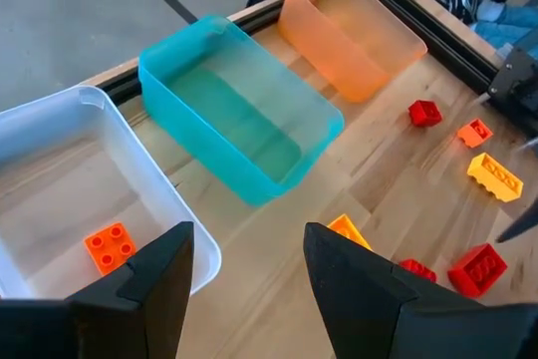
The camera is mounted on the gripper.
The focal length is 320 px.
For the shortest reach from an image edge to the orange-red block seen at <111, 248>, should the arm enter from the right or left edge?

left

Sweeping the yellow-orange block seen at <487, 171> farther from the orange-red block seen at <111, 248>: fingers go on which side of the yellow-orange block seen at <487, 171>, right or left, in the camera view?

left

